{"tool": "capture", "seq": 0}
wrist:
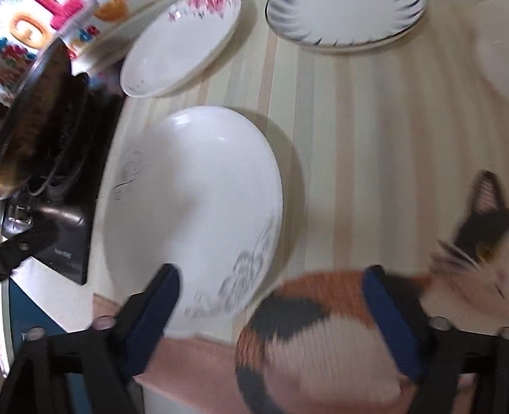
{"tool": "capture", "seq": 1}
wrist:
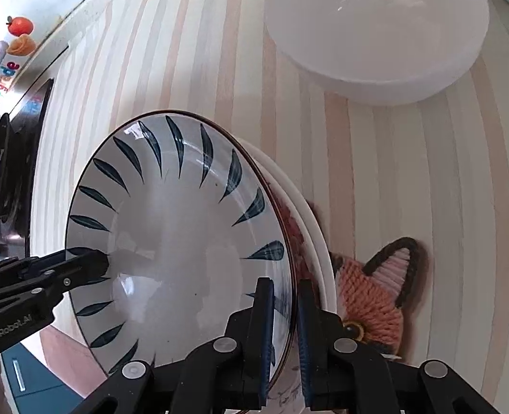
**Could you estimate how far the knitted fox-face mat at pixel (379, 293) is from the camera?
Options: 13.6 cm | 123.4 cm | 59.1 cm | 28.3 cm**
13.6 cm

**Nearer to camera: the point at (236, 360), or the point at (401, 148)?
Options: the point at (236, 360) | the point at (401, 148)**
the point at (236, 360)

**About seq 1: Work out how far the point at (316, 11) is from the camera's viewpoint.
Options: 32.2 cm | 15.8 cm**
15.8 cm

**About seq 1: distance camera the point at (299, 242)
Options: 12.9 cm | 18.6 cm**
12.9 cm

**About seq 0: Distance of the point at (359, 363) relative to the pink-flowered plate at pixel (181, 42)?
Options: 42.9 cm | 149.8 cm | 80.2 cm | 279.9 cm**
42.9 cm

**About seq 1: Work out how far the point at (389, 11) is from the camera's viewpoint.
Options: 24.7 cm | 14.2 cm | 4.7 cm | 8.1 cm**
14.2 cm

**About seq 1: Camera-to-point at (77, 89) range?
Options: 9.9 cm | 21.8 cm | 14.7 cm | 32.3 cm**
32.3 cm

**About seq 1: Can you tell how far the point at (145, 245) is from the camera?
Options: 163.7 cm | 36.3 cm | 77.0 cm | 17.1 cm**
17.1 cm

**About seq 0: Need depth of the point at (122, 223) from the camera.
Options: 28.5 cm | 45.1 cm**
28.5 cm

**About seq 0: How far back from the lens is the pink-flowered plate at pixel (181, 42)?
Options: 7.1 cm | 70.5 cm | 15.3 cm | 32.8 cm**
32.8 cm

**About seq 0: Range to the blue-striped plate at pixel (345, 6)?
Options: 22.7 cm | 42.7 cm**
22.7 cm

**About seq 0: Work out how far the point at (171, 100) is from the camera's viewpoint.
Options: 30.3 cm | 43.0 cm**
30.3 cm

